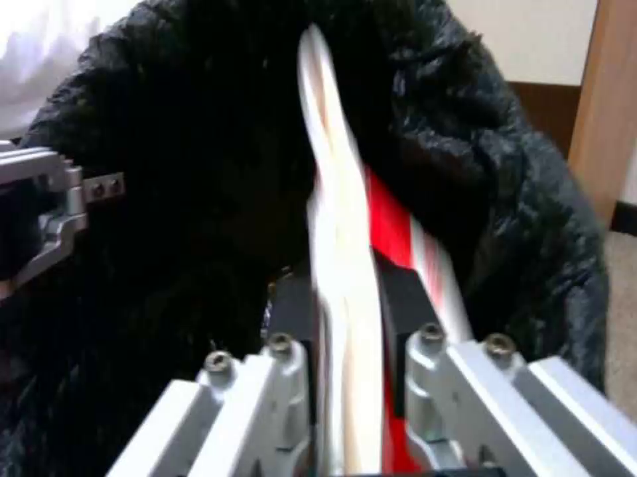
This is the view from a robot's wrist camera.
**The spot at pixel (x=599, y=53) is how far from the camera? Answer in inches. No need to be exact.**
Approximately 16 inches

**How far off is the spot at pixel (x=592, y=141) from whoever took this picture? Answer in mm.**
Approximately 469 millimetres

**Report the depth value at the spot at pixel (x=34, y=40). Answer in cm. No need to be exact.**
Approximately 38 centimetres

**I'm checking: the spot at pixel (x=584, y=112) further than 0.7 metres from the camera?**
No

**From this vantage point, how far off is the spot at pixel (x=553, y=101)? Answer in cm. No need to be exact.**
Approximately 46 centimetres

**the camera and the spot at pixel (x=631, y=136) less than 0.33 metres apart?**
No

